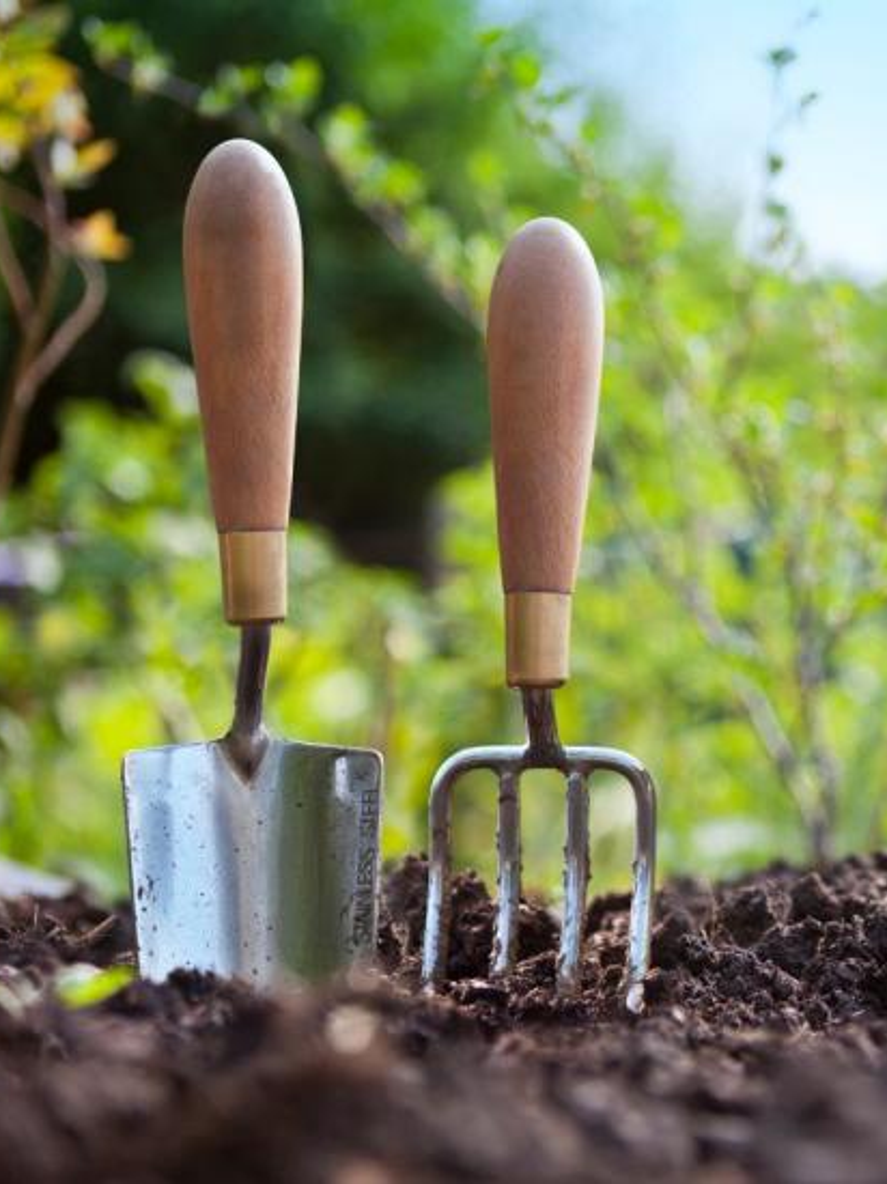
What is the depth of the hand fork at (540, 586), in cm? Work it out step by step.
Edge pixels: (540, 216), (505, 971)
Actual size ≈ 23.7 cm
Size in the image = √((540 − 505)² + (971 − 216)²) = 756 px
Focal length ≈ 2420 px
Distance from the camera = focal length × actual size / size in the image = 2420 × 23.7 / 756 = 75.9 cm
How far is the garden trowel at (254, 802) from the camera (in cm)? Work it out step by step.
Edge pixels: (254, 144), (249, 984)
Actual size ≈ 26.9 cm
Size in the image = √((254 − 249)² + (984 − 144)²) = 840 px
Distance from the camera = focal length × actual size / size in the image = 2420 × 26.9 / 840 = 77.5 cm
